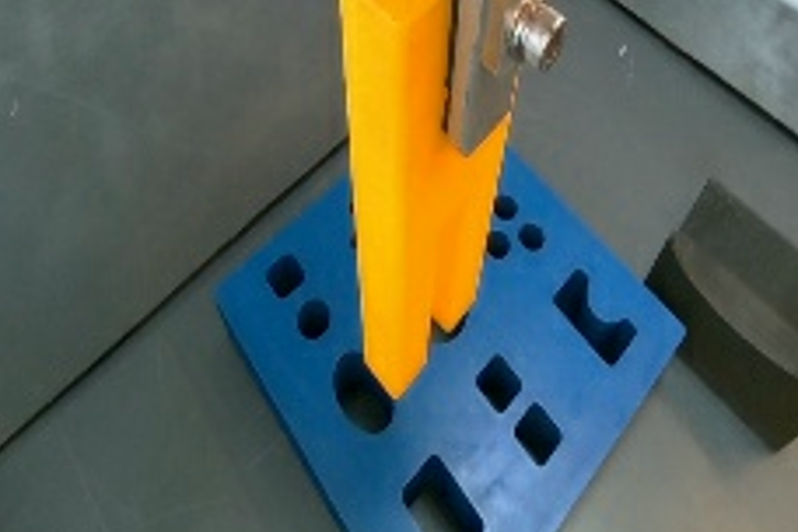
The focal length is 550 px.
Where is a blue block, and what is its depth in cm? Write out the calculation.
Pixel: (453, 407)
Endpoints: (323, 485), (594, 237)
Size in pixels = sqrt((594 - 323)**2 + (485 - 237)**2) = 367 px
Physical size ~ 22.7 cm
Depth = focal length * physical size / size in pixels = 550 * 22.7 / 367 = 34.0 cm
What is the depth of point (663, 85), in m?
0.55
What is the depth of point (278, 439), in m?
0.38
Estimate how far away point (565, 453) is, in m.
0.33
